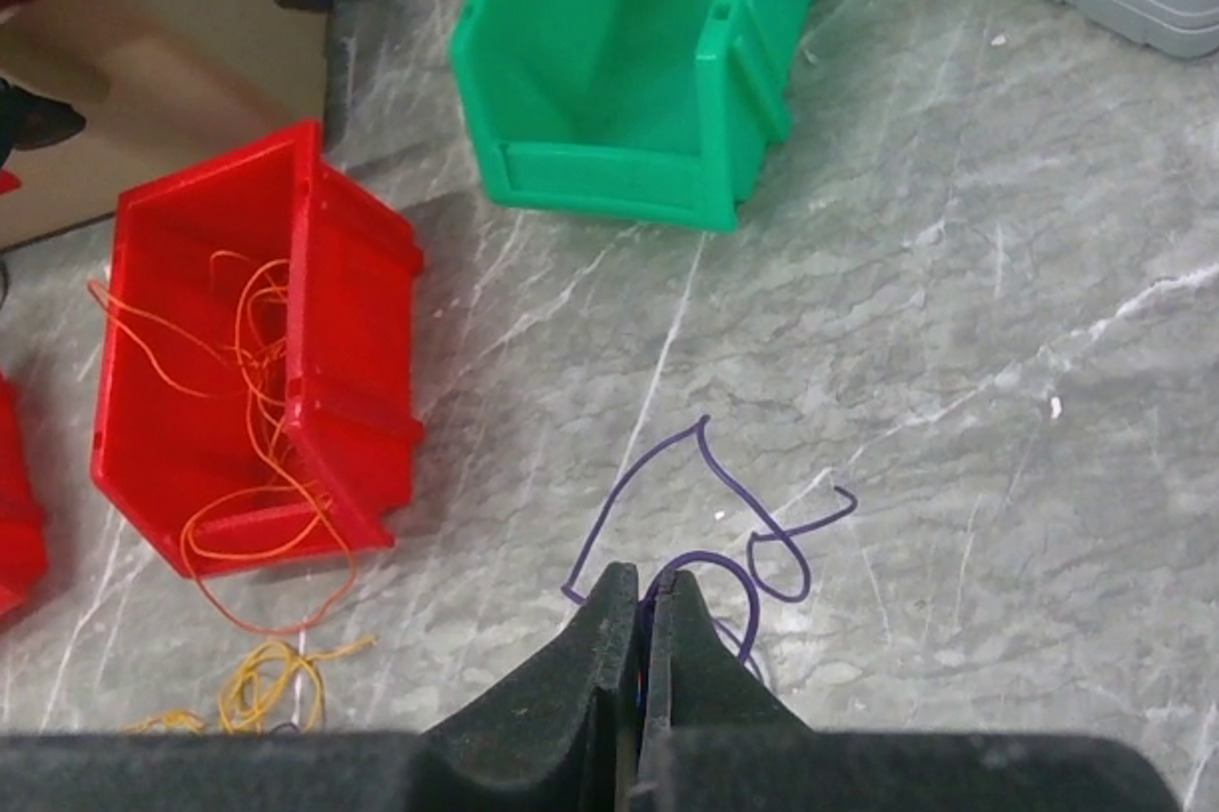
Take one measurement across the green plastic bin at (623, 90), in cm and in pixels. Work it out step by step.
Physical size ≈ 13.2 cm
Opposite edges: (467, 114), (789, 114)
Apparent size = 789 − 467 = 322 px
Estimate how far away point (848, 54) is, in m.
0.366
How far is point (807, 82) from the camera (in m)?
0.371
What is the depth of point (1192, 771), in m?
0.268
